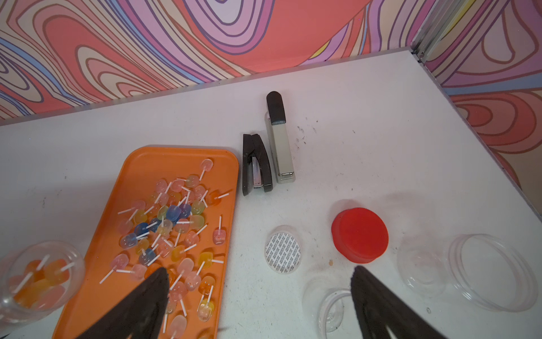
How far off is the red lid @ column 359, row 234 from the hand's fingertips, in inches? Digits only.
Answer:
8
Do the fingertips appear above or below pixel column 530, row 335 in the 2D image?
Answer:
above
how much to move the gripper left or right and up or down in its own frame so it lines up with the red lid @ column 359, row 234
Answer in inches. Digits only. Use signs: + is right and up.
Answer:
5, -4
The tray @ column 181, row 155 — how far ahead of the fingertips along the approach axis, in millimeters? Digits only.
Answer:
276
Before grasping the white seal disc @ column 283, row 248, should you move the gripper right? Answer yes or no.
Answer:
yes
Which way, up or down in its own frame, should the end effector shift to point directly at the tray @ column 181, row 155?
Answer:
down
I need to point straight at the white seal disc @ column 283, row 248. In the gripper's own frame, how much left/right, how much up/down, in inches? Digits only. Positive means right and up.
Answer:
1, -6
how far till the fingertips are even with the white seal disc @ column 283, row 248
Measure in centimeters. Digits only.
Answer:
15
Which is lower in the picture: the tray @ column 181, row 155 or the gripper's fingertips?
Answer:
the gripper's fingertips
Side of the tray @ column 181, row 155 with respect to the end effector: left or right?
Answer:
left
